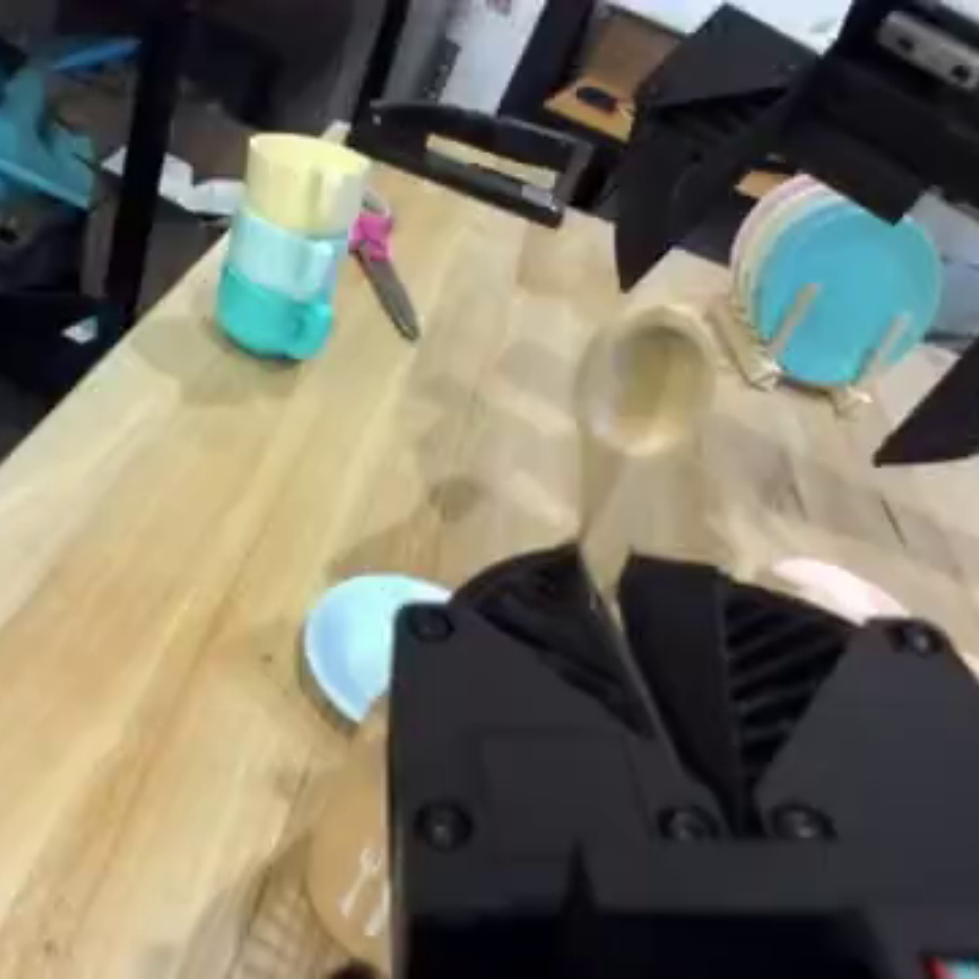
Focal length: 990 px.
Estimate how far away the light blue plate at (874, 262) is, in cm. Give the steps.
True size ~ 9.9 cm
Edges: (812, 216), (873, 350)
Size in the image = sqrt((873 - 812)**2 + (350 - 216)**2) = 147 px
Depth = focal length * true size / size in the image = 990 * 9.9 / 147 = 66.7 cm
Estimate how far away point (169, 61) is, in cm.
143.9
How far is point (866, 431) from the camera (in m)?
0.650
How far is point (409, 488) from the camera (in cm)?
44.5
